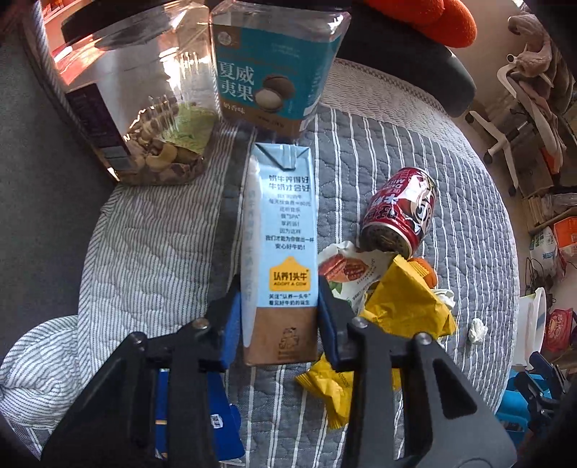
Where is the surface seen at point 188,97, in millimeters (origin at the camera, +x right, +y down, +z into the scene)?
(-92, -132, 185)

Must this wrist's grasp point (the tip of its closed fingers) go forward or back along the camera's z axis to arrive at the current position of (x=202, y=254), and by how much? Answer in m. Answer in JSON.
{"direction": "forward", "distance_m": 0.035}

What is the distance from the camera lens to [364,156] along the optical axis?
0.216 meters

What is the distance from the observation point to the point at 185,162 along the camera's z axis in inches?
6.49

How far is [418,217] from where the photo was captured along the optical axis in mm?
154

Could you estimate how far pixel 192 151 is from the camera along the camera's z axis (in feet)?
0.537

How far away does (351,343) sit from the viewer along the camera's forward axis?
71mm

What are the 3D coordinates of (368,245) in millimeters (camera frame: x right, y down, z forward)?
(78, 17, 181)

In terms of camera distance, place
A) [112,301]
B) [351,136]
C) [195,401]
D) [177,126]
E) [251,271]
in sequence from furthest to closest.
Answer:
[351,136] → [177,126] → [112,301] → [251,271] → [195,401]

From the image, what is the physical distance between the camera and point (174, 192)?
17.7 centimetres

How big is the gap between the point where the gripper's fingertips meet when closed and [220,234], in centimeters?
6.8

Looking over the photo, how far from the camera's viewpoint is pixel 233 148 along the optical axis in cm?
19.9

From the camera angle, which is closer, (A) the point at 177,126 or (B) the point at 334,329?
(B) the point at 334,329

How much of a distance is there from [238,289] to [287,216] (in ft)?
0.139

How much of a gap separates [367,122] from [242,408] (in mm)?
324

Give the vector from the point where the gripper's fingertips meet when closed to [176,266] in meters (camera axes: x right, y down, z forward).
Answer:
(-0.080, -0.004, 0.029)

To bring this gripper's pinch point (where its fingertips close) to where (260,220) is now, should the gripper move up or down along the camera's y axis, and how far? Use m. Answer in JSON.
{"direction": "up", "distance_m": 0.038}

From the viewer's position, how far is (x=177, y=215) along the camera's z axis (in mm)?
171

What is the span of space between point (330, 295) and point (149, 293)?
13.7 centimetres

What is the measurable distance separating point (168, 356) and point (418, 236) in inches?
6.98

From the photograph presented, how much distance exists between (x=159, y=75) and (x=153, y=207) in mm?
118

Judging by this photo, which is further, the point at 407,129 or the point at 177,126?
the point at 407,129

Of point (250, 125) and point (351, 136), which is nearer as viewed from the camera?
point (250, 125)

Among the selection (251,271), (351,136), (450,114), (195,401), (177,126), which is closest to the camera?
(195,401)

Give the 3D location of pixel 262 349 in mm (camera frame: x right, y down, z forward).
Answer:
(-7, 56, 90)

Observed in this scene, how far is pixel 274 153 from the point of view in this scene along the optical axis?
0.387 ft

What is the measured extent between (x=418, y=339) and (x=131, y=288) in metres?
0.189
